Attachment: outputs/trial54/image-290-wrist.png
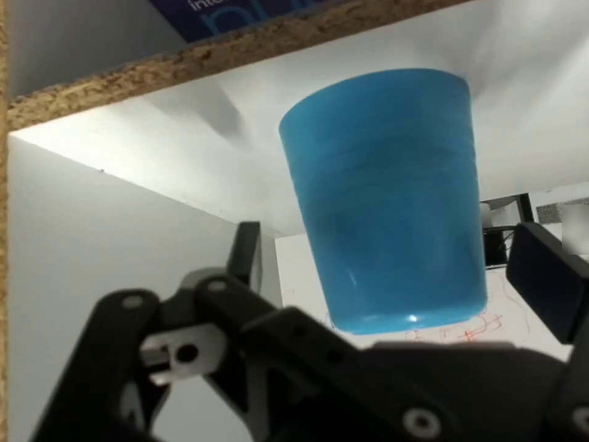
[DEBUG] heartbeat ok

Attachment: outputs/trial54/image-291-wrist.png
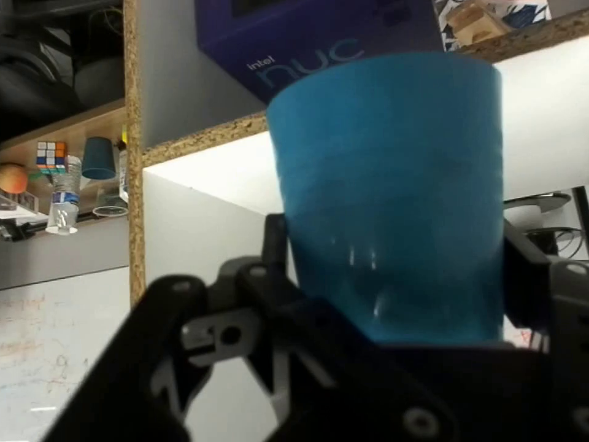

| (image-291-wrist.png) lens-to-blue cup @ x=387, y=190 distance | 12.6 centimeters |
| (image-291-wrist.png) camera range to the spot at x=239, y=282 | 11.7 centimeters |
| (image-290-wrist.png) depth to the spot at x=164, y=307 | 10.8 centimeters |
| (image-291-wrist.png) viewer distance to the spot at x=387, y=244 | 12.7 centimeters |
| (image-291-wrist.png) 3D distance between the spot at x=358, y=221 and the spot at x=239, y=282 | 3.9 centimeters |
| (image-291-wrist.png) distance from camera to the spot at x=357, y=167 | 12.8 centimeters |
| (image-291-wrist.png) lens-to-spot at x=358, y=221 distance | 12.9 centimeters |
